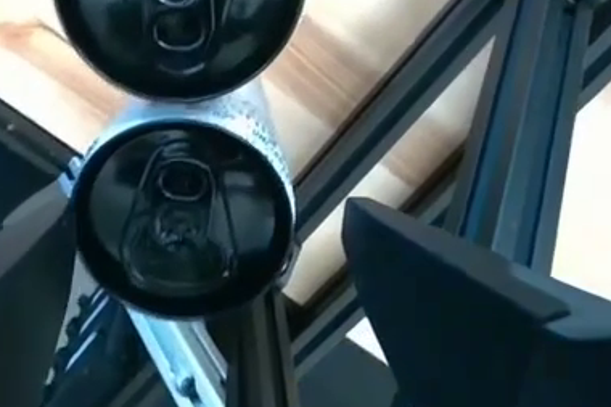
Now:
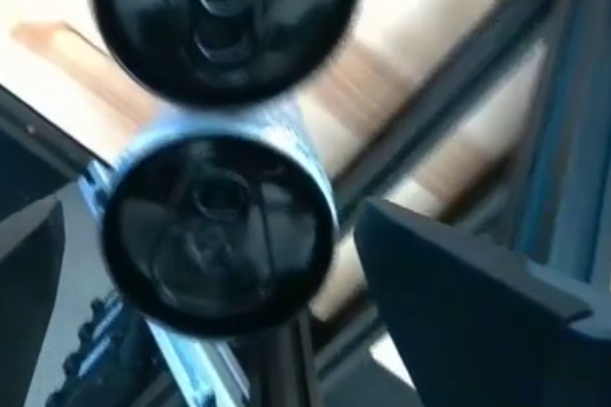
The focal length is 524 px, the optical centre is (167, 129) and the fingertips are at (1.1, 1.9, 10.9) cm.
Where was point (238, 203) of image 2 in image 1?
[201, 189]
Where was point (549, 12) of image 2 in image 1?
[502, 1]
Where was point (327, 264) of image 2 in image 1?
[286, 243]
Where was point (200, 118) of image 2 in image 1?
[162, 107]
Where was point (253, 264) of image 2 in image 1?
[217, 246]
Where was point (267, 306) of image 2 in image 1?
[231, 284]
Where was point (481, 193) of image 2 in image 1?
[441, 181]
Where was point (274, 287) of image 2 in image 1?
[237, 266]
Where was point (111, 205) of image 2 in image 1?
[82, 191]
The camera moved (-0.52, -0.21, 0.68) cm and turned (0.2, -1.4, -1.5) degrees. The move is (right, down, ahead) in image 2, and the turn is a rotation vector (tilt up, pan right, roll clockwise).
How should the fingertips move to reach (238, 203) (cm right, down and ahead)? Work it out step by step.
In image 1: (201, 189)
Lens distortion: small
With the camera's turn undone = (201, 189) rotated by (-0.2, 1.4, 1.5) degrees = (212, 192)
Shift in x = 212 - 238 = -26 px
Pixels from centre = 212 - 167 = 45 px
Depth = (focal length * move right - pixels from centre * move ahead) / shift = (524 * (-0.52) - 45 * 0.68) / (-26) = (-272.48 - 30.6) / (-26) = -303.08 / (-26) = 11.7 cm
Right of the camera = (x - centre x) * depth / focal length = (238 - 167) * 11.7 / 524 = 1.6 cm
Down from the camera = (y - centre y) * depth / focal length = (203 - 129) * 11.7 / 524 = 1.7 cm
Offset = (right, down, depth) - fingertips = (1.6, 1.7, 11.7) - (1.1, 1.9, 10.9) = (0.5, -0.2, 0.8) cm
Between the fingers? maybe
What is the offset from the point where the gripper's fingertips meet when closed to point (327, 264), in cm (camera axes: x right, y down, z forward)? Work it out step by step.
In image 1: (286, 243)
Lens distortion: small
With the camera's turn undone = (286, 243) rotated by (-0.2, 1.4, 1.5) degrees = (297, 249)
Shift in x = 297 - 327 = -30 px
Pixels from centre = 297 - 167 = 130 px
Depth = (focal length * move right - pixels from centre * move ahead) / shift = (524 * (-0.52) - 130 * 0.68) / (-30) = (-272.48 - 88.4) / (-30) = -360.88 / (-30) = 12.0 cm
Right of the camera = (x - centre x) * depth / focal length = (327 - 167) * 12.0 / 524 = 3.7 cm
Down from the camera = (y - centre y) * depth / focal length = (264 - 129) * 12.0 / 524 = 3.1 cm
Offset = (right, down, depth) - fingertips = (3.7, 3.1, 12.0) - (1.1, 1.9, 10.9) = (2.6, 1.2, 1.1) cm
Between the fingers? maybe
